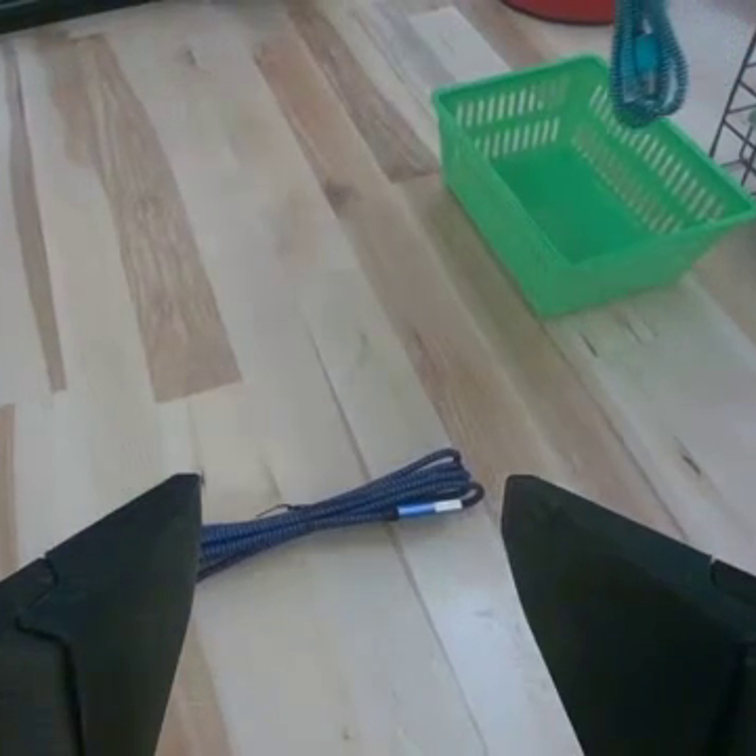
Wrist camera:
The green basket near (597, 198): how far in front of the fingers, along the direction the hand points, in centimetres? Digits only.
33.8
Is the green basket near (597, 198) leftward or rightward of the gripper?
right
